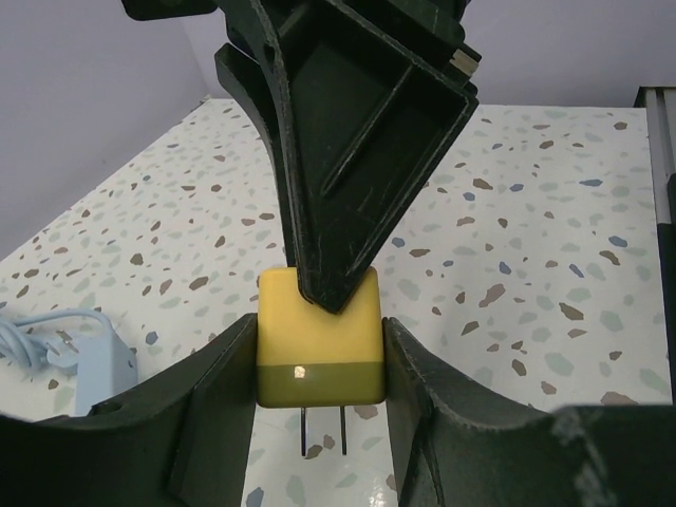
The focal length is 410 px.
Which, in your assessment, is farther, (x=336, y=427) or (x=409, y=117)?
(x=336, y=427)

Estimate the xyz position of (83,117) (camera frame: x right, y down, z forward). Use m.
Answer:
(-0.390, -0.208, 0.610)

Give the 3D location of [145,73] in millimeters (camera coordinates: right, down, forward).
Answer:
(-337, -310, 689)

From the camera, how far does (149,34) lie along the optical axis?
0.682 m

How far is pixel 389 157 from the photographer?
131 mm

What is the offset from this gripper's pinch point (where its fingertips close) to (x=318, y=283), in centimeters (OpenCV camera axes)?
(0.0, -1.6, -2.4)

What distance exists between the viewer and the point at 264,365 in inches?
5.01

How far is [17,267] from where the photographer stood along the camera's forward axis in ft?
1.647

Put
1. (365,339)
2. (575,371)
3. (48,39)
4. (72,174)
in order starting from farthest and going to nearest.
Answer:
(72,174) > (48,39) > (575,371) > (365,339)

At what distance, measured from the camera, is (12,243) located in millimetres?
542

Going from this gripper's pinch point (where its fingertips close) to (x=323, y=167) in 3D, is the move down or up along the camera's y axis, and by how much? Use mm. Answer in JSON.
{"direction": "up", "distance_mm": 52}

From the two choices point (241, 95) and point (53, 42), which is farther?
point (53, 42)

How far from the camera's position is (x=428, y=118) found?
134 mm

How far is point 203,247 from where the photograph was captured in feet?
1.524

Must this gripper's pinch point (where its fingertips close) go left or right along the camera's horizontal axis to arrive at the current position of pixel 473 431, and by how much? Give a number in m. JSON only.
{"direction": "right", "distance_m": 0.024}

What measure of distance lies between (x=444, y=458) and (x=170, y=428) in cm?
4.3

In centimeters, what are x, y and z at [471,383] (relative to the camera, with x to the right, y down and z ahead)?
(2.7, 2.7, 8.6)

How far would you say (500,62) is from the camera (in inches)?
22.40

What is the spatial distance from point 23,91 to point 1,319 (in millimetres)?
338

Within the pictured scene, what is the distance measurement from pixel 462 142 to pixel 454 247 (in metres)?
0.194

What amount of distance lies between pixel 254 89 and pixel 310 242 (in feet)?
0.277

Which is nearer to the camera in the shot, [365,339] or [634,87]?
[365,339]

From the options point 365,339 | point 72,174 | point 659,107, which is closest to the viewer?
point 365,339

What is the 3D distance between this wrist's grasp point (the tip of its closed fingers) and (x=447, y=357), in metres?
0.196

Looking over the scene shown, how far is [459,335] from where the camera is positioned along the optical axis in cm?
32.7

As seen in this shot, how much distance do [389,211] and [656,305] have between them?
29.6cm

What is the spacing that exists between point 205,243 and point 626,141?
49.6 cm
